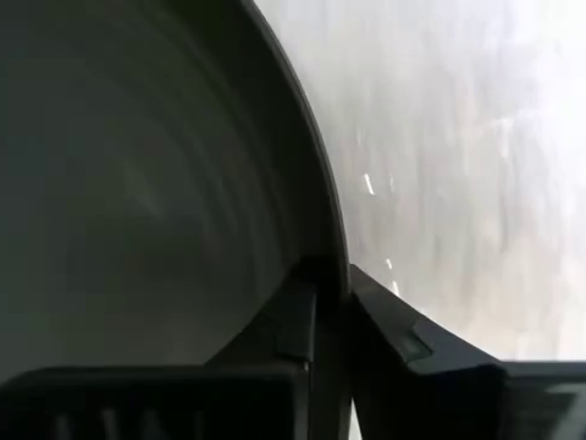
* **estimated depth of point 242,231:** 4.8 inches
* **spatial distance point 214,378 to point 40,293:** 4.7 inches
* **farther one between point 119,344 and point 214,378:** point 119,344
* **viewer distance to point 471,86:** 4.4 inches
* **point 462,210 depth (from camera):** 4.6 inches
